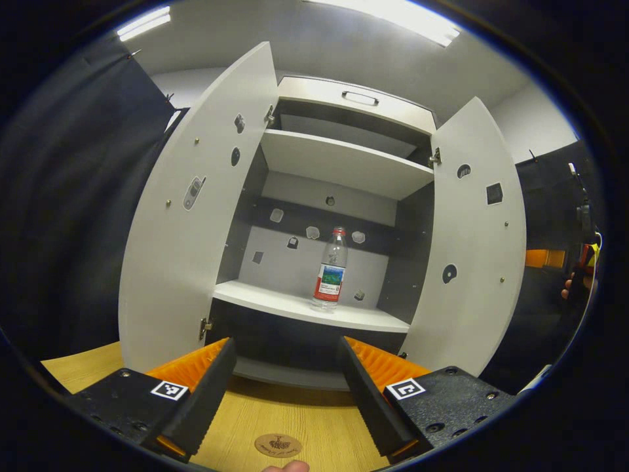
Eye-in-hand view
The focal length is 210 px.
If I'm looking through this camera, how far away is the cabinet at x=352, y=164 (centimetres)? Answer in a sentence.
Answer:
The z-distance from the camera to the cabinet at x=352, y=164 is 56.6 centimetres.
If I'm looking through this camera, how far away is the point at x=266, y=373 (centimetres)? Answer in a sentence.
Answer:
The z-distance from the camera to the point at x=266, y=373 is 42.2 centimetres.
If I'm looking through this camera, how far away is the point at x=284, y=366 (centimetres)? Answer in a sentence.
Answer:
The z-distance from the camera to the point at x=284, y=366 is 47.7 centimetres.
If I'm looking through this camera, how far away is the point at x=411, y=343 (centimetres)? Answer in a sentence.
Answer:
The z-distance from the camera to the point at x=411, y=343 is 39.1 centimetres.
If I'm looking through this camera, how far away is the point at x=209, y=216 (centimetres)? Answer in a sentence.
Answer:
The z-distance from the camera to the point at x=209, y=216 is 31.5 centimetres.
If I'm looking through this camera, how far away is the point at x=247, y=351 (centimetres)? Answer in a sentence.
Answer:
The z-distance from the camera to the point at x=247, y=351 is 50.4 centimetres.
